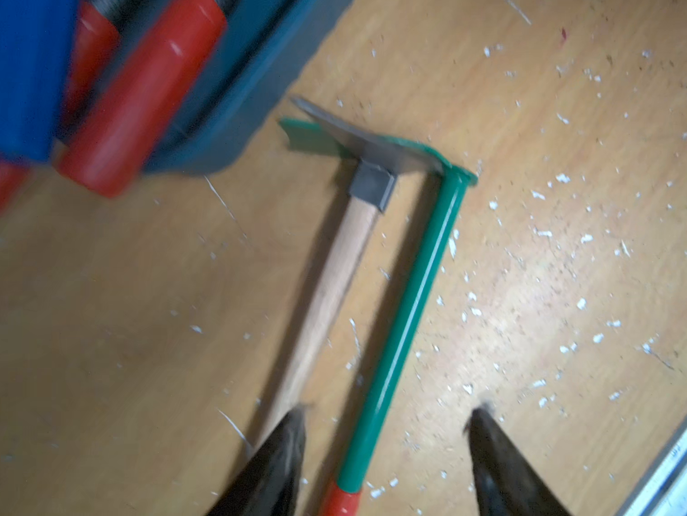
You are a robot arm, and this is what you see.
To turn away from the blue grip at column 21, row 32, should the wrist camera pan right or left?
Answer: right
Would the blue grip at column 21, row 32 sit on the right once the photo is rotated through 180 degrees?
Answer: yes
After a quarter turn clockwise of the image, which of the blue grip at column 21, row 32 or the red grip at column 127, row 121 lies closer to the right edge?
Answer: the blue grip
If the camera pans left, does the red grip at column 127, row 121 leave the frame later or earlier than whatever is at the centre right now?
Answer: later
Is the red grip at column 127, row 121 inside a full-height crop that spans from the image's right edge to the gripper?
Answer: no
